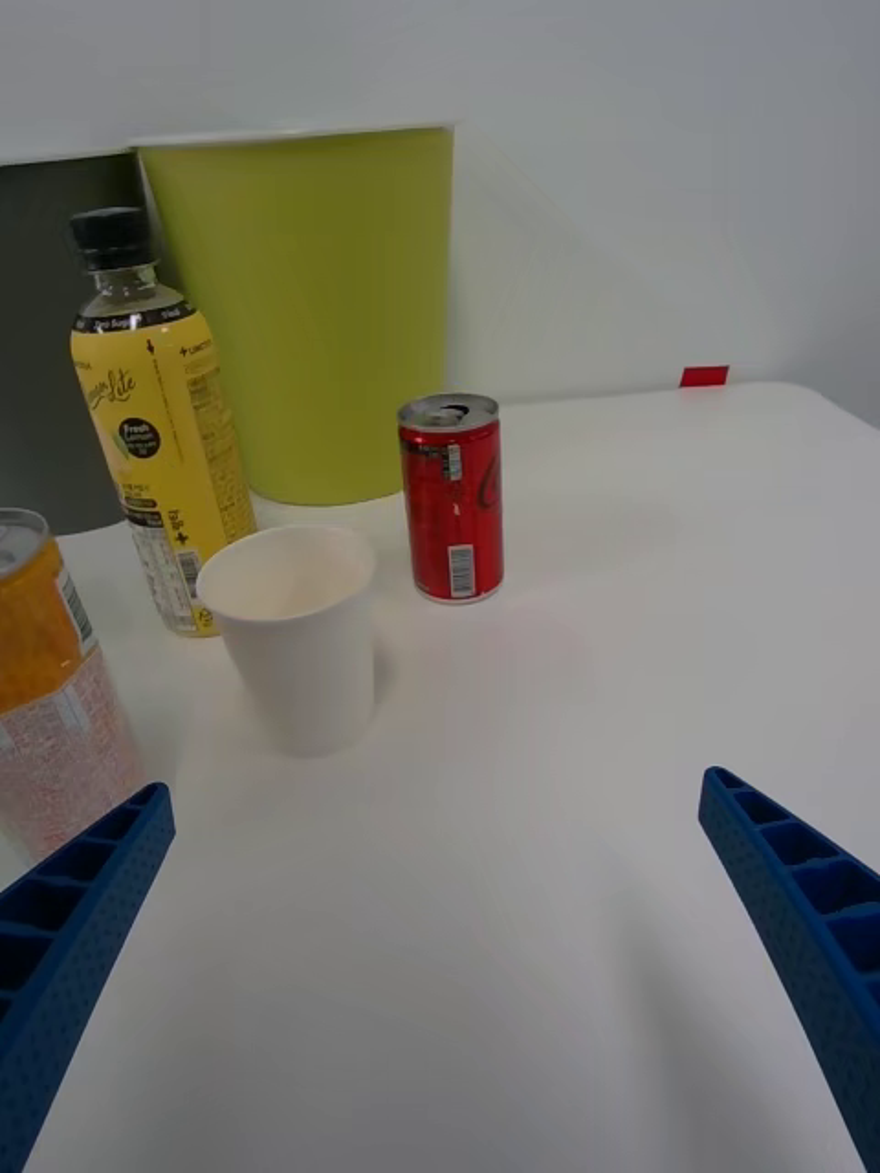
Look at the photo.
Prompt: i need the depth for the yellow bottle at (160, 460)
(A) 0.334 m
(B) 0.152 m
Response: A

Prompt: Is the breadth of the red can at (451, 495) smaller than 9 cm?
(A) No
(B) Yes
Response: B

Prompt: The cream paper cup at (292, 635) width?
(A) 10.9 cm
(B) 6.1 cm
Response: B

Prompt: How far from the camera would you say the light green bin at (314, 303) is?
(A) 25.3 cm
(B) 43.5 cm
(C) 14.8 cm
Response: B

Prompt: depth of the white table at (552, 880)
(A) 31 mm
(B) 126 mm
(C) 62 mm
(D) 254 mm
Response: D

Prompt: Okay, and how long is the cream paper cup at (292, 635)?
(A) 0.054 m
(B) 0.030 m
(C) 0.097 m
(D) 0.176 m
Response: C

